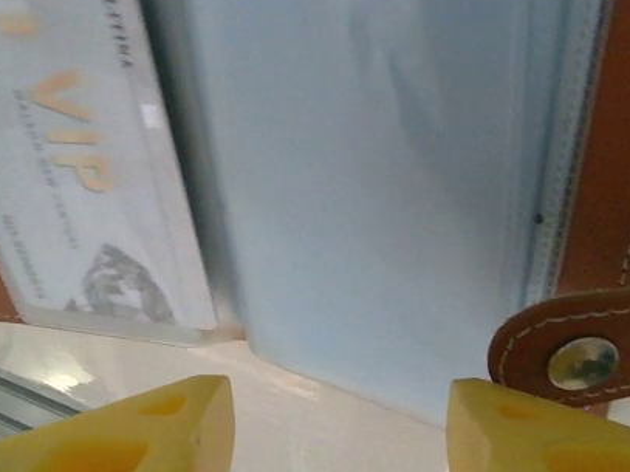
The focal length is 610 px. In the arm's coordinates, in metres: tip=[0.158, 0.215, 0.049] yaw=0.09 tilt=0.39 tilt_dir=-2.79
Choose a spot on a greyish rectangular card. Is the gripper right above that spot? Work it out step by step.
Greyish rectangular card: pixel (56, 141)
Spot straight below the gripper: (399, 286)
Offset right in the image ≈ -0.073 m
Offset up in the image ≈ 0.021 m
Image right, in the arm's axes = (cos(yaw), sin(yaw)) = (cos(0.09), sin(0.09)) = (0.996, 0.090)
Image up, in the arm's axes = (-sin(yaw), cos(yaw)) = (-0.090, 0.996)
Move = offset right × image right + offset up × image up = -0.073 × (0.996, 0.090) + 0.021 × (-0.090, 0.996) = (-0.075, 0.014) m
Goal = tip + move = (0.158, 0.215) + (-0.075, 0.014) = (0.083, 0.229) m
Length of the move = √((-0.075)² + 0.014²) = 0.076 m
Lined up (within 0.02 m)? 0.076 ≥ 0.02, so no
